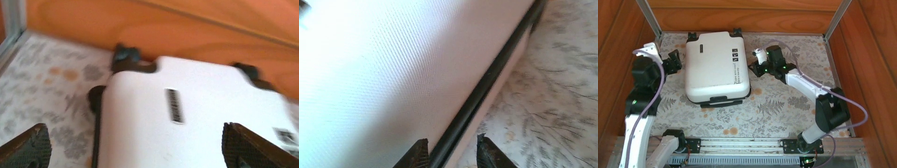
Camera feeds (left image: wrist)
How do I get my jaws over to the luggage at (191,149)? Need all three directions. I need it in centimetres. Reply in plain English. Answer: Move the gripper 6.6 centimetres right, 14.6 centimetres down and 12.0 centimetres forward.
